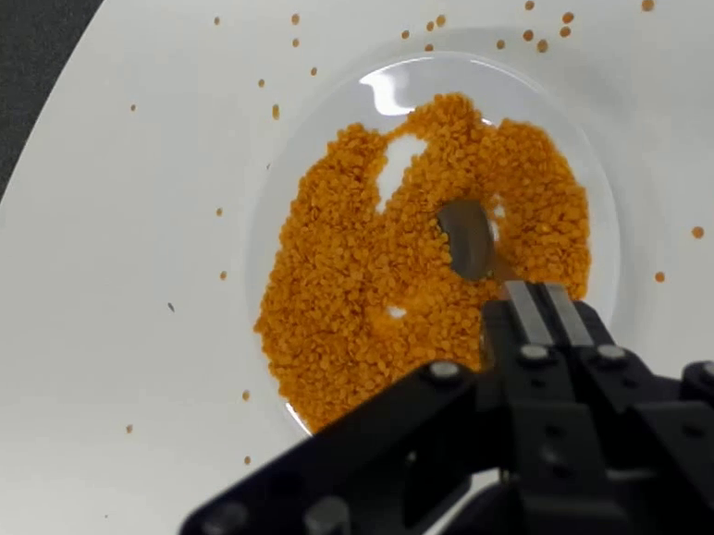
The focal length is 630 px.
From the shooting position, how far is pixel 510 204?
10.49 inches

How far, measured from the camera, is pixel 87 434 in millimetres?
432

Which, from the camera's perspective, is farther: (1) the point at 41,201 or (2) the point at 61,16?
(2) the point at 61,16

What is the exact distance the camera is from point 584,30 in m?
0.26

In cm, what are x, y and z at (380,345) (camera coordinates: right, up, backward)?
(1.1, -3.6, -29.2)

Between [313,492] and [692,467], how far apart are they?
5.3 centimetres

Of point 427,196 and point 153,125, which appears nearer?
point 427,196

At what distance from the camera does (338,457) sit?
0.10m

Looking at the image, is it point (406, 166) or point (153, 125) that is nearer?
point (406, 166)

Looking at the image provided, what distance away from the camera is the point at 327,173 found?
0.32 m

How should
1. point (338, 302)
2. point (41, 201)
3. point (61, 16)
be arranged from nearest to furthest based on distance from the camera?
point (338, 302) → point (41, 201) → point (61, 16)

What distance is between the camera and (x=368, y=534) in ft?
0.33

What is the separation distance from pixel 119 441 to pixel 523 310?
1.116 ft

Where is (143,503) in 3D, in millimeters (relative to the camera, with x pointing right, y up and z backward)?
(-126, -140, -395)

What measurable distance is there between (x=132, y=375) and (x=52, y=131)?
0.21 meters

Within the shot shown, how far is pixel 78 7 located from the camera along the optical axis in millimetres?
1907

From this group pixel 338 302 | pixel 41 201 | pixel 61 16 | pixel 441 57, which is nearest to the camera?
pixel 441 57

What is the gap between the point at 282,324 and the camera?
322 millimetres

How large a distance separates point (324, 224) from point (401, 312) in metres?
0.07

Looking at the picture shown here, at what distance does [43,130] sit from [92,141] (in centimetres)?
6.7

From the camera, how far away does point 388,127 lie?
307mm

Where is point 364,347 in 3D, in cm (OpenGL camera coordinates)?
(0.4, -3.7, -29.7)

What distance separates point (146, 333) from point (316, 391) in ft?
0.50
